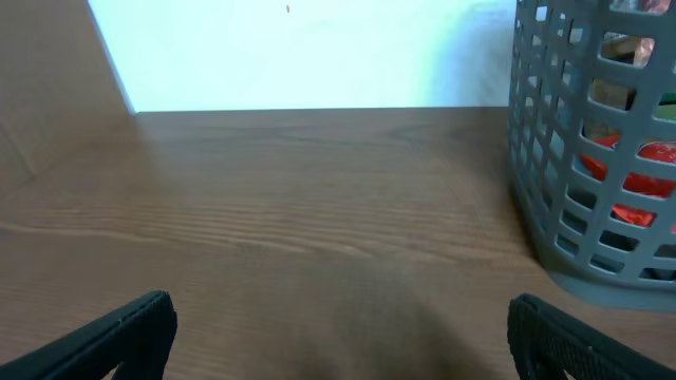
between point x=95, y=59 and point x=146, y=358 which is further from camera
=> Point x=95, y=59
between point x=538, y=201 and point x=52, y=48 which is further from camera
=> Point x=52, y=48
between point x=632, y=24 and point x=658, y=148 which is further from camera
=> Point x=658, y=148
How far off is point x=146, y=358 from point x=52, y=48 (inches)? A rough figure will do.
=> Roughly 26in
